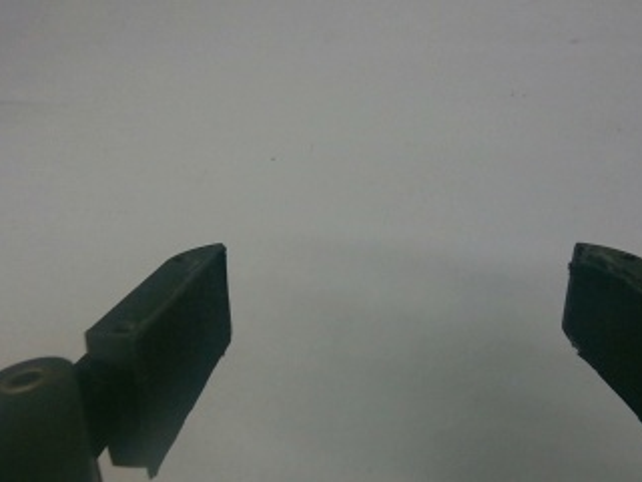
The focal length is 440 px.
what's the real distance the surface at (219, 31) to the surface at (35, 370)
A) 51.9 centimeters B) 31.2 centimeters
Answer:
B
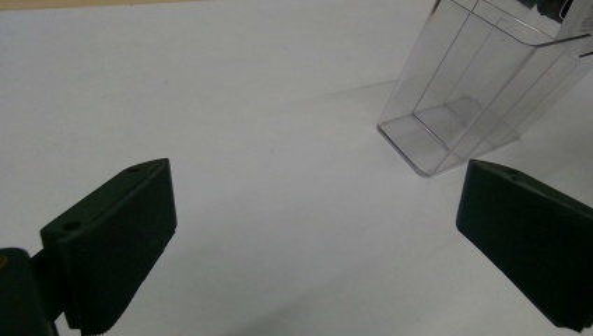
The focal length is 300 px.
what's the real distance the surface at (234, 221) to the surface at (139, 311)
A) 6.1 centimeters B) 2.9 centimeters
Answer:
A
